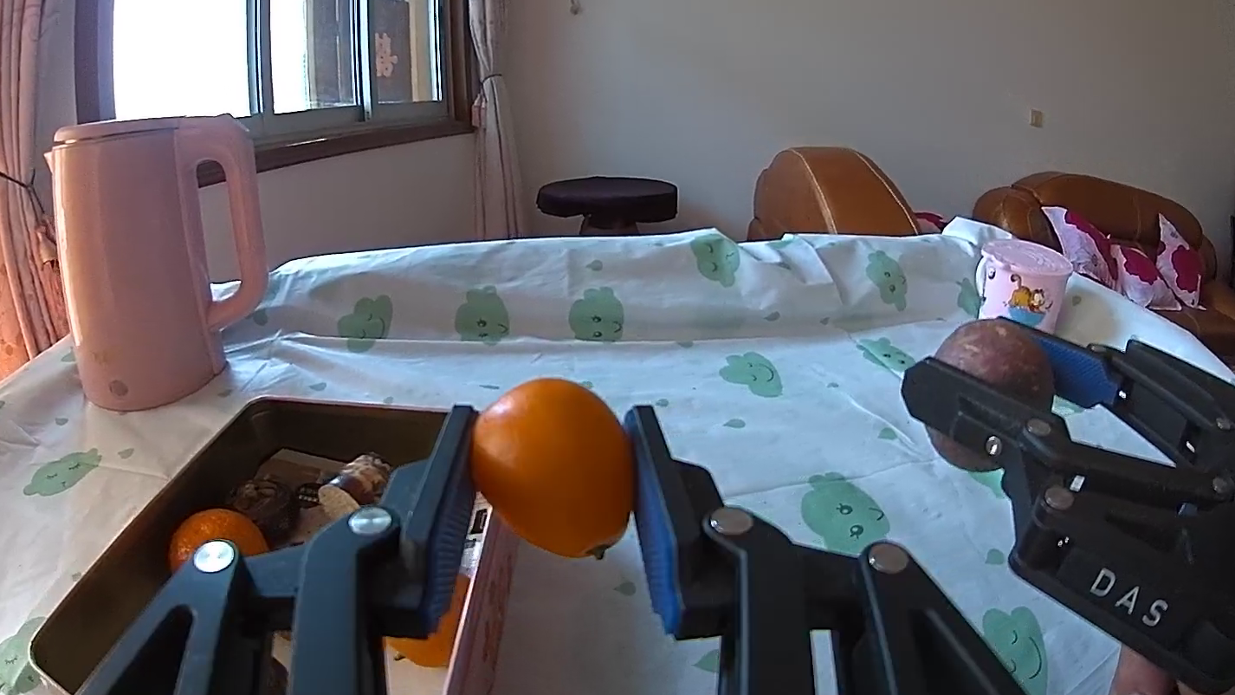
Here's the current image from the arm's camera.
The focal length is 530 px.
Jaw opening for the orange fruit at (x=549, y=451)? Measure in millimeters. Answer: 31 millimeters
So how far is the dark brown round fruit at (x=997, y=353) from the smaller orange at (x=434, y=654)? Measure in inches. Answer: 7.8 inches
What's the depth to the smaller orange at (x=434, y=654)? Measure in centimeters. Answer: 14.5 centimeters
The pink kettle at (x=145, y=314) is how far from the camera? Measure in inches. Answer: 12.0 inches
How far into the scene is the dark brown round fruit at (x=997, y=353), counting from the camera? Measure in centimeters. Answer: 10.7 centimeters
